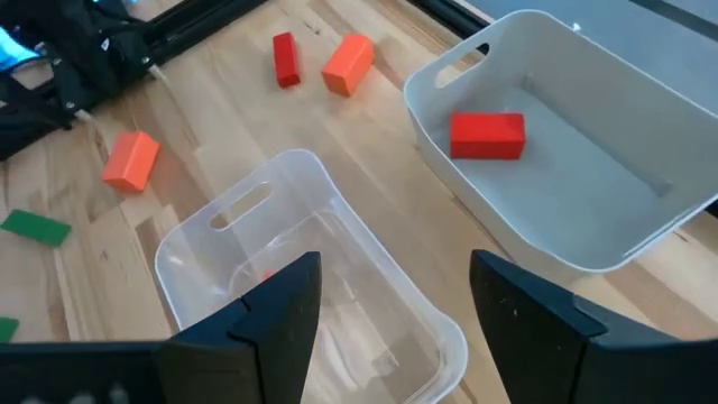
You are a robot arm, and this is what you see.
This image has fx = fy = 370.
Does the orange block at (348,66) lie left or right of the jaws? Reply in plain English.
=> It's left for the orange block at (348,66).
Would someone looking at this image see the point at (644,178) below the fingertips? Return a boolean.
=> False.
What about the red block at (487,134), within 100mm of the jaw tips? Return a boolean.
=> False
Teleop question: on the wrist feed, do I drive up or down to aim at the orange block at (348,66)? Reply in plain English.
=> Up, toward the orange block at (348,66).
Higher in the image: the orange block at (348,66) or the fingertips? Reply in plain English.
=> The orange block at (348,66) is higher in the image.
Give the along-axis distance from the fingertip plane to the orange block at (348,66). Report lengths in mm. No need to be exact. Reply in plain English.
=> 311mm from the fingertips.
